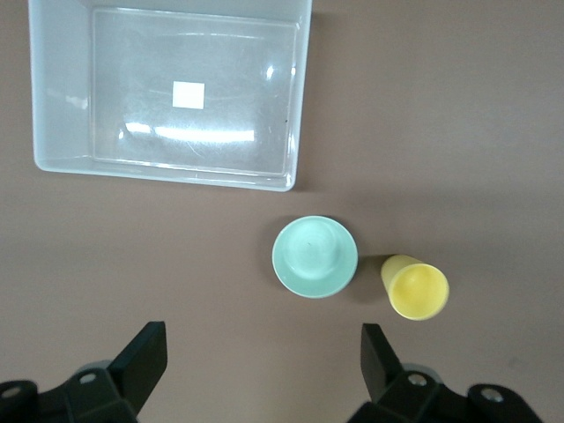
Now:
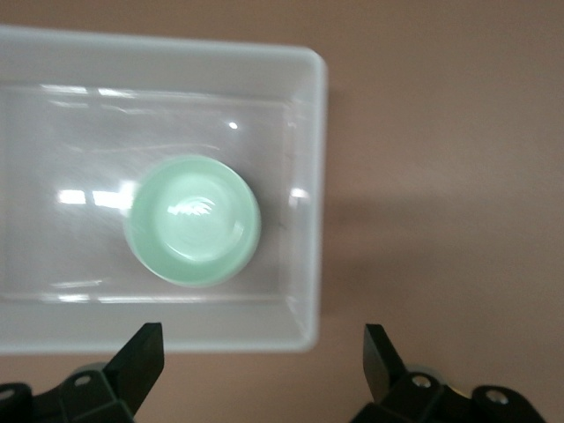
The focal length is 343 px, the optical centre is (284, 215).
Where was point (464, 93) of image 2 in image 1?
[445, 21]
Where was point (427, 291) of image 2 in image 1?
[397, 182]
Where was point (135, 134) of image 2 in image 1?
[184, 47]
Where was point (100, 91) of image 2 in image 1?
[161, 12]
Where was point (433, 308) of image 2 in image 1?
[401, 196]
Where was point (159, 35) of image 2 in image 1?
out of view
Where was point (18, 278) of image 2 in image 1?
[105, 147]
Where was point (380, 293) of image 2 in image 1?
[359, 180]
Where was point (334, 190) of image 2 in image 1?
[329, 97]
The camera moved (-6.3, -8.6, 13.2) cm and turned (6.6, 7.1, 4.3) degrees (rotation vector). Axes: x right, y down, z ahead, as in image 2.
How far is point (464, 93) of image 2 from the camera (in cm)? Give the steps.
In image 1: (445, 21)
Lens distortion: small
Corrected for the turn = (445, 21) rotated by (-6.6, -7.1, -4.3) degrees = (377, 69)
Parallax in x = 377 − 464 = -87 px
Pixels from centre = 377 − 284 = 93 px
Depth = (focal length × move right − pixels from centre × move ahead) ÷ parallax = (343 × (-6.3) − 93 × 13.2) ÷ (-87) = (-2160.9 − 1227.6) ÷ (-87) = -3388.5 ÷ (-87) = 38.9 cm
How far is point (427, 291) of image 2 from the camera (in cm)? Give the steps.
In image 1: (397, 182)
Lens distortion: small
Corrected for the turn = (397, 182) rotated by (-6.6, -7.1, -4.3) degrees = (350, 216)
Parallax in x = 350 − 427 = -77 px
Pixels from centre = 350 − 284 = 66 px
Depth = (focal length × move right − pixels from centre × move ahead) ÷ parallax = (343 × (-6.3) − 66 × 13.2) ÷ (-77) = (-2160.9 − 871.2) ÷ (-77) = -3032.1 ÷ (-77) = 39.4 cm
